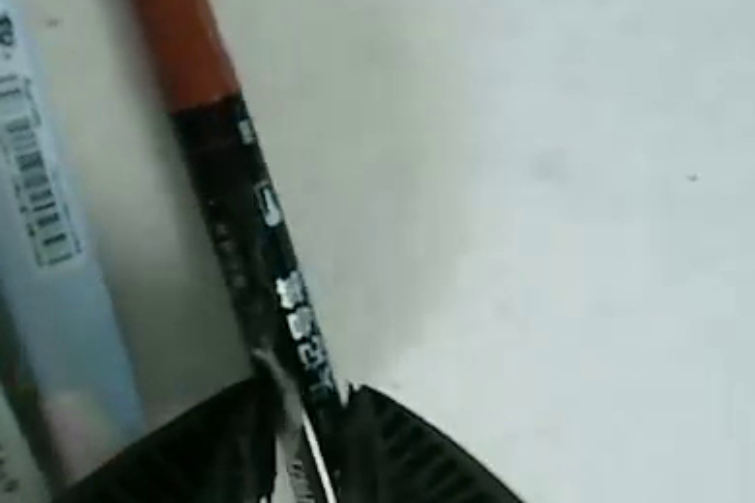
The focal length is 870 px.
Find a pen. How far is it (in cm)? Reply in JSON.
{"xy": [210, 115], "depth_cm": 12.9}
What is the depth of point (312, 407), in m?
0.131
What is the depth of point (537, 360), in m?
0.163
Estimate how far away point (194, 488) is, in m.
0.105
